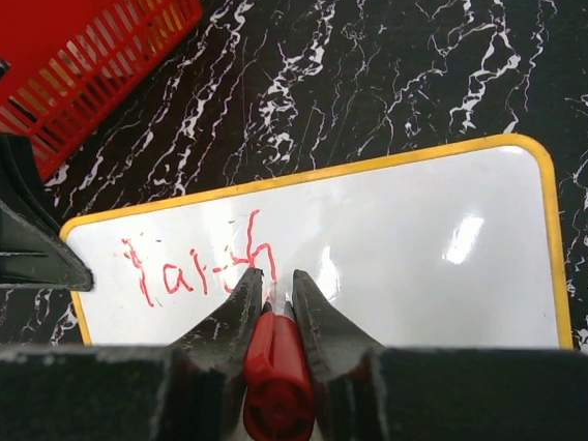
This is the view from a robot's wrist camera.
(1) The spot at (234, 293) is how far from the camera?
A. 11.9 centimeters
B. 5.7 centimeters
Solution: A.
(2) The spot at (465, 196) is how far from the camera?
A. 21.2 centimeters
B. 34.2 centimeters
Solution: A.
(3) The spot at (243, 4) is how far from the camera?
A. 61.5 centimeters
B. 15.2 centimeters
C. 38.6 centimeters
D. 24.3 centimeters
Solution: A.
